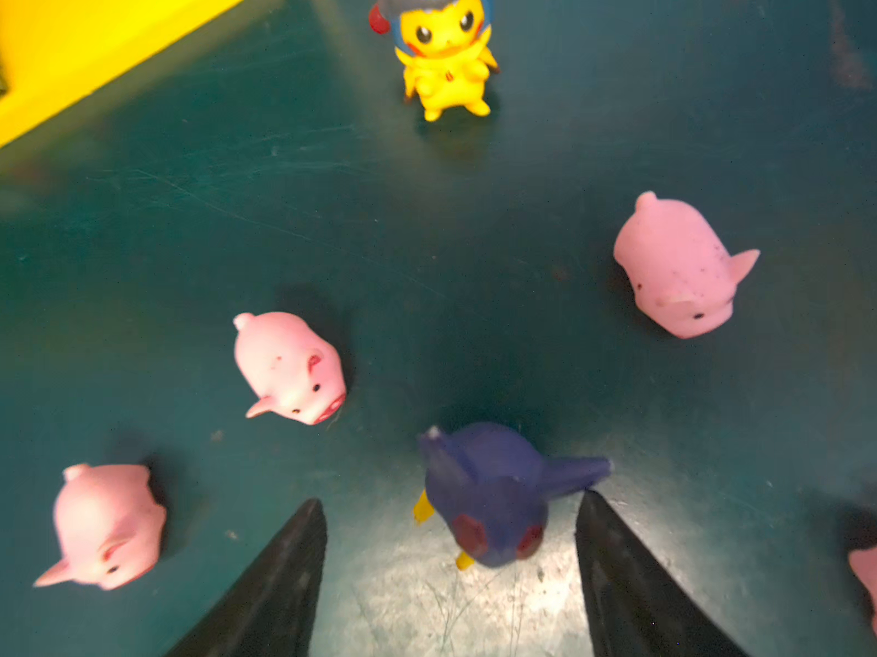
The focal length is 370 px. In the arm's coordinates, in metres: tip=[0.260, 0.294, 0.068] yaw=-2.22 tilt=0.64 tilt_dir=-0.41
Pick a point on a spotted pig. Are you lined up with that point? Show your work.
Spotted pig: at (680, 266)
Going straight down, the gripper lands at: (450, 502)
Error right in the image ~ 0.076 m
Error up in the image ~ 0.069 m
Image right, in the arm's axes = (cos(yaw), sin(yaw)) = (cos(-2.22), sin(-2.22)) = (-0.605, -0.797)
Image up, in the arm's axes = (-sin(yaw), cos(yaw)) = (0.797, -0.605)
Move = error right * image right + error up * image up = 0.076 * (-0.605, -0.797) + 0.069 * (0.797, -0.605) = (0.009, -0.102) m
Goal = tip + move = (0.260, 0.294) + (0.009, -0.102) = (0.269, 0.192) m
Distance to move = sqrt(0.009**2 + (-0.102)**2) = 0.102 m
Lined up (within 0.02 m)? 0.102 >= 0.02, so no
